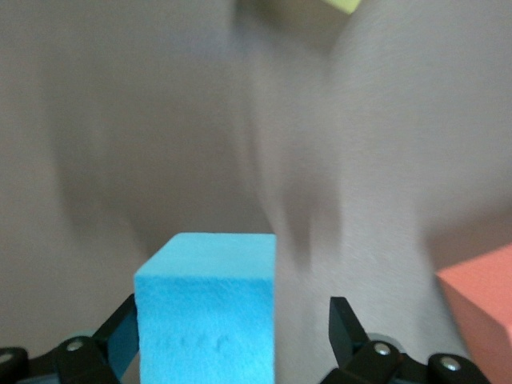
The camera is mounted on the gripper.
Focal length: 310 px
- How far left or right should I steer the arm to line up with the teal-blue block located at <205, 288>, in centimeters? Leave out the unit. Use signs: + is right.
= -1.1
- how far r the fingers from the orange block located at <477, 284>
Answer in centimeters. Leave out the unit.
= 12.1
